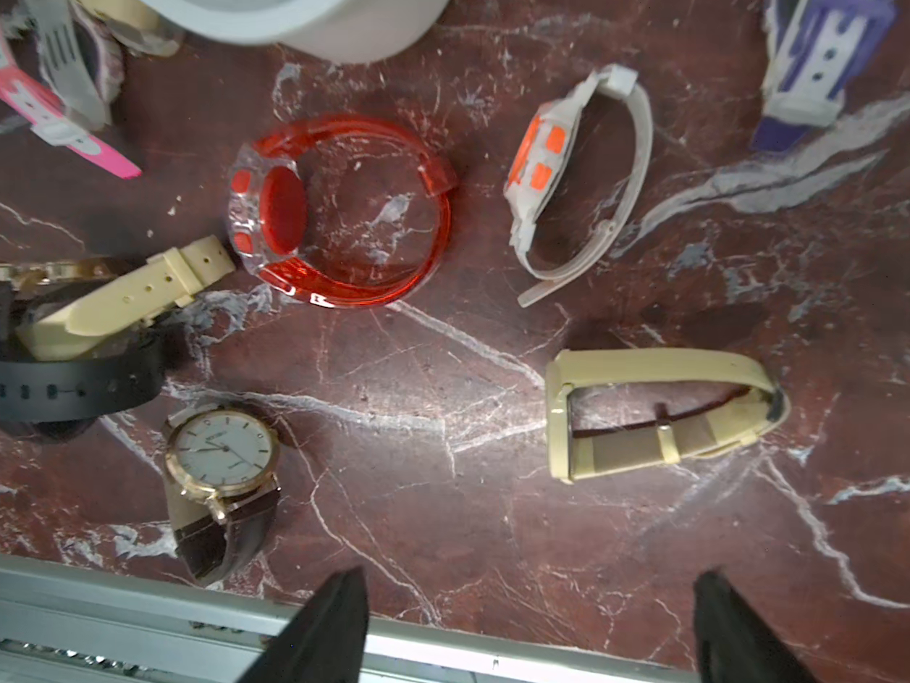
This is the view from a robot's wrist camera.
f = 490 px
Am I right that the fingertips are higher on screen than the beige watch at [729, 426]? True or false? False.
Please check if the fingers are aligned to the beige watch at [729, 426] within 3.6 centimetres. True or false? False.
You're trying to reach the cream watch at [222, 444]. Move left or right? Left.
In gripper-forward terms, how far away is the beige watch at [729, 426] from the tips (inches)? 2.8 inches.
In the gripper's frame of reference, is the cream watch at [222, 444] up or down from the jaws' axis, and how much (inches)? 1.7 inches down.
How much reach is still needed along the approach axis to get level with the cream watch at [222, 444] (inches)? 3.6 inches.
